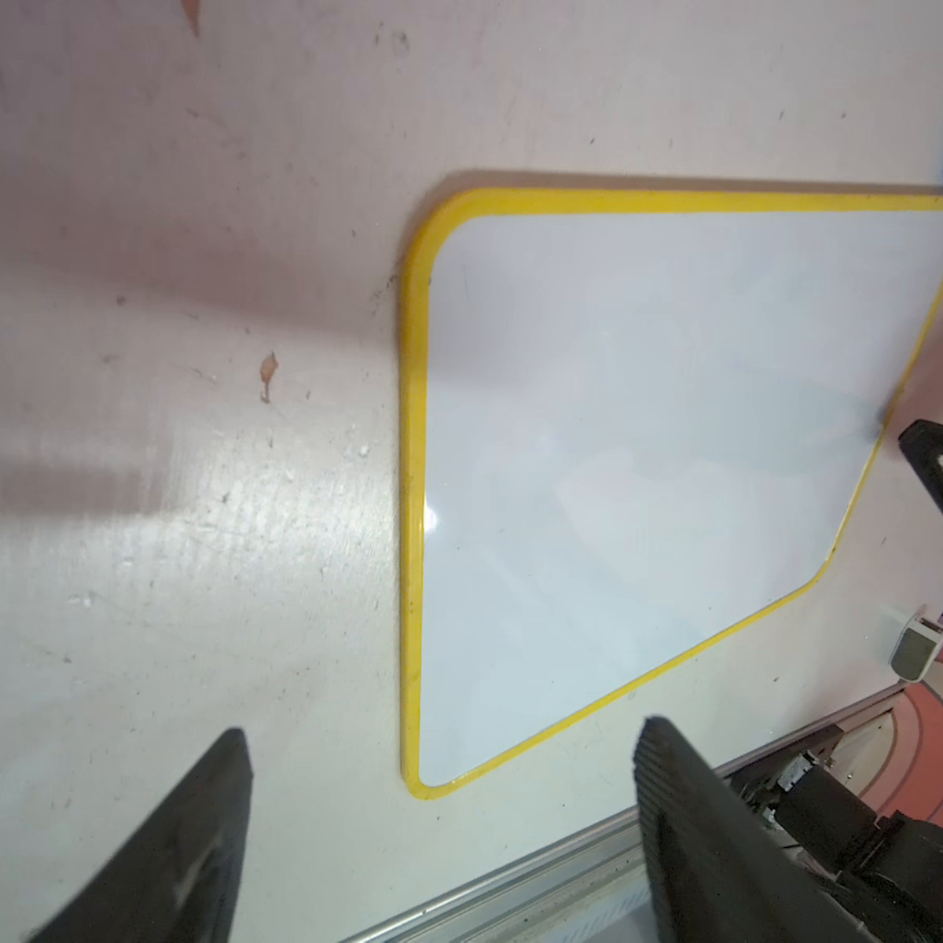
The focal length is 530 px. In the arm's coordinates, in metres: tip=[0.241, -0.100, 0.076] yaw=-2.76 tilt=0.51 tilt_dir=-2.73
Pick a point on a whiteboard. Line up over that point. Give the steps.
Whiteboard: pixel (660, 351)
Where the gripper would land: (308, 560)
Error right in the image ≈ 0.129 m
Error up in the image ≈ 0.039 m
Image right, in the arm's axes = (cos(yaw), sin(yaw)) = (cos(-2.76), sin(-2.76)) = (-0.928, -0.372)
Image up, in the arm's axes = (-sin(yaw), cos(yaw)) = (0.372, -0.928)
Move = error right × image right + error up × image up = 0.129 × (-0.928, -0.372) + 0.039 × (0.372, -0.928) = (-0.105, -0.084) m
Target = tip + move = (0.241, -0.100) + (-0.105, -0.084) = (0.136, -0.184) m
Distance to move = √((-0.105)² + (-0.084)²) = 0.134 m
Lined up to begin with (within 0.02 m)? 0.134 ≥ 0.02, so no
